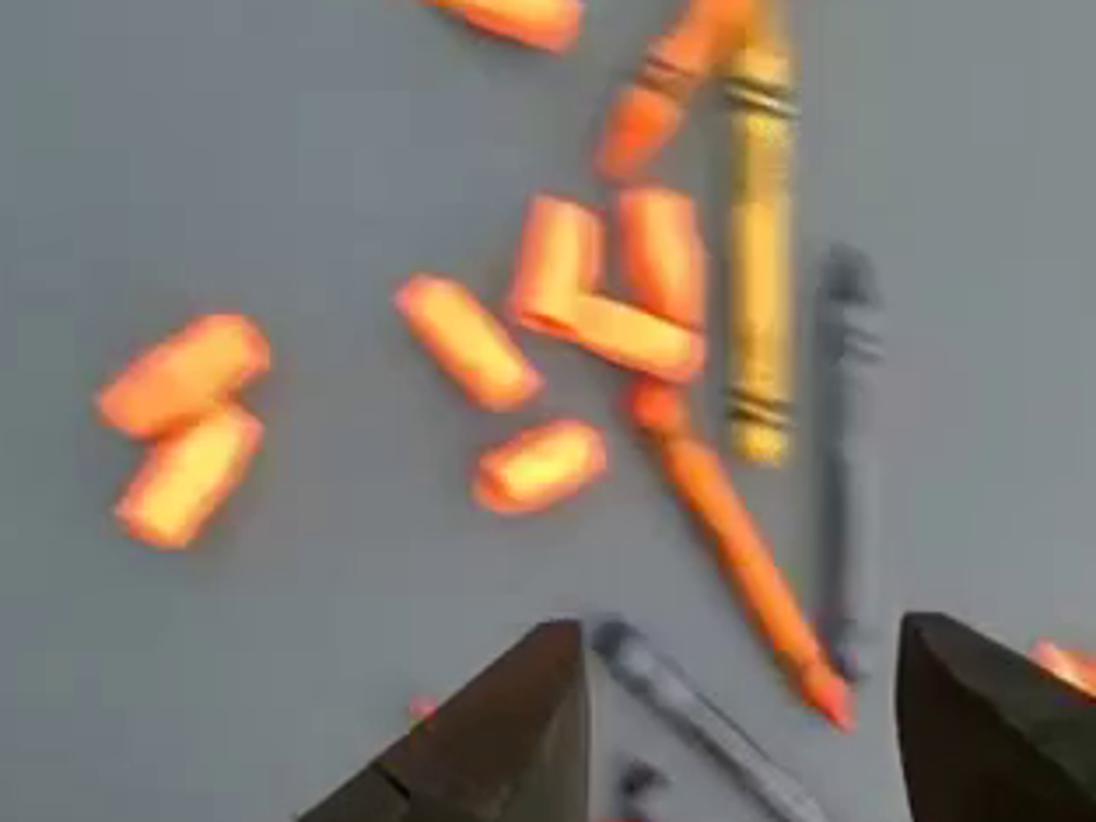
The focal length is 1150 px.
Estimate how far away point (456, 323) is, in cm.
19.9
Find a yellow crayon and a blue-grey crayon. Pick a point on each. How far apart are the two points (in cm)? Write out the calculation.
Yellow crayon: pixel (761, 71), depth ≈ 21.9 cm
Blue-grey crayon: pixel (660, 687), depth ≈ 23.2 cm
Gap in the image plane ≈ 12.2 cm
Depth gap = 23.2 - 21.9 = 1.3 cm
Straight-line distance = √(gap in the image plane² + depth gap²) = √(12.2² + 1.3²) = 12.3 cm
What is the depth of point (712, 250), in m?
0.227
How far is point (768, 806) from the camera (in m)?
0.252
